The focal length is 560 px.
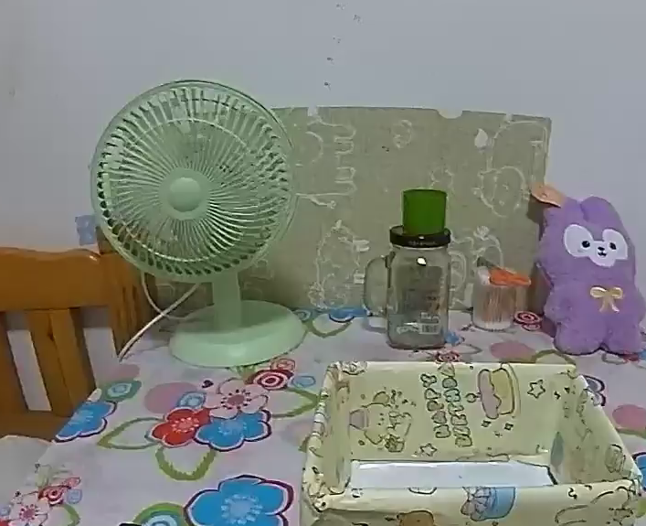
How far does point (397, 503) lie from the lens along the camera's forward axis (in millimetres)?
268

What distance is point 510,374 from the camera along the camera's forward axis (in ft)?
1.326

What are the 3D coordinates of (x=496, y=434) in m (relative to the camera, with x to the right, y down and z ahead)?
(0.137, 0.134, 0.413)

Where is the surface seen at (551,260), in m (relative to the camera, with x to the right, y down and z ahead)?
(0.293, -0.010, 0.686)

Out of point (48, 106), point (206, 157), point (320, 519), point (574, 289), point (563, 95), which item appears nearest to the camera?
point (320, 519)

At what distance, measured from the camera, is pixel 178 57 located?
28.94 inches

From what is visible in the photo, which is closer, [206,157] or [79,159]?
[206,157]

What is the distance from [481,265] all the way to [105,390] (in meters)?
0.523

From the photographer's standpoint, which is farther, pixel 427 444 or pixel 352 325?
pixel 352 325

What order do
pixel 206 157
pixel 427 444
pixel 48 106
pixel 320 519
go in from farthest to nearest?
pixel 48 106, pixel 206 157, pixel 427 444, pixel 320 519

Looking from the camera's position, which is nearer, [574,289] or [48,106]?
[574,289]

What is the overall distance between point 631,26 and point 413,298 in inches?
19.80

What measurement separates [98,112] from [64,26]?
0.153 meters

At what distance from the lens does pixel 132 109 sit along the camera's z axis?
0.533m

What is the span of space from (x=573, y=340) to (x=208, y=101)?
0.500 meters

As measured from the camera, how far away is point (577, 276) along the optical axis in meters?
0.651

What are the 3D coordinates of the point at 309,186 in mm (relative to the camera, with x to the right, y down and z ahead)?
(-20, -106, 774)

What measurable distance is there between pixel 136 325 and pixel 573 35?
2.443ft

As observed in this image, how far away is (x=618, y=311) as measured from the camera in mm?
625

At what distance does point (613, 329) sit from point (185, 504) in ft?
1.745

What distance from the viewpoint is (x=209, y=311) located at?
0.749 meters

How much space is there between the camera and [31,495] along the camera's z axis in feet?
1.359

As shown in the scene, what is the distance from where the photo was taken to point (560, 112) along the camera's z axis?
71.0 centimetres
